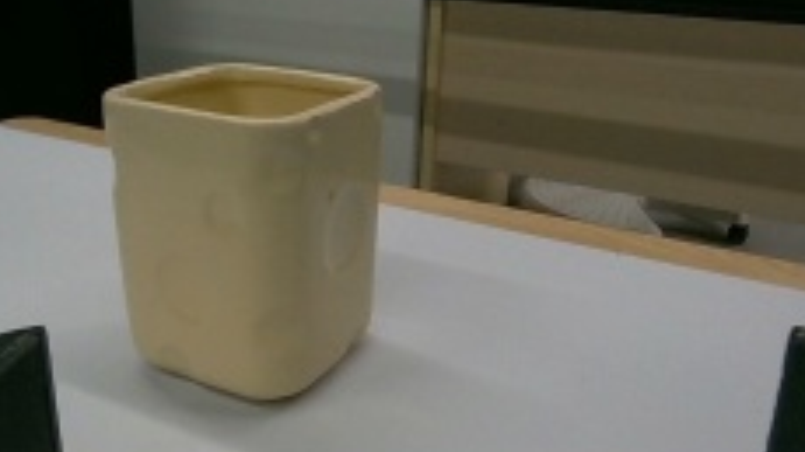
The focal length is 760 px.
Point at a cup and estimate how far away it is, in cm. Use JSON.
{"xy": [243, 141], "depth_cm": 23.4}
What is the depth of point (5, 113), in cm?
157.7
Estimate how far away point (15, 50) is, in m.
1.546
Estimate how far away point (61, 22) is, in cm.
159.7
